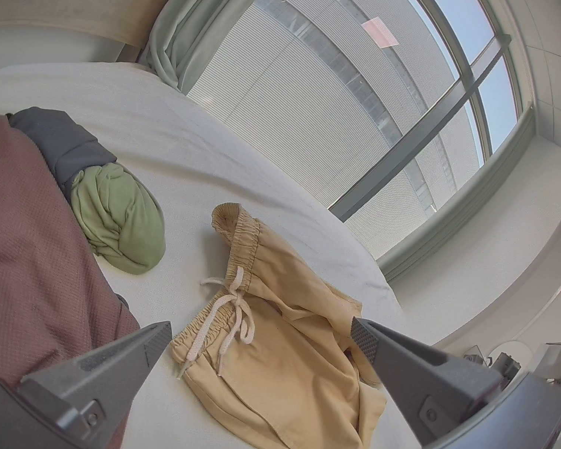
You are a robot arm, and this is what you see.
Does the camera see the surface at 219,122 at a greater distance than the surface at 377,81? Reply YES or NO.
NO
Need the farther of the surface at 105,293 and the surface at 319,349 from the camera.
the surface at 319,349
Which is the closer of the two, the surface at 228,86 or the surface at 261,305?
the surface at 261,305
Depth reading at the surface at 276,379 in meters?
about 0.190 meters
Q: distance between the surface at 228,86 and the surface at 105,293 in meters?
about 1.172 meters
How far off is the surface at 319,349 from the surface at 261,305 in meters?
about 0.102 meters
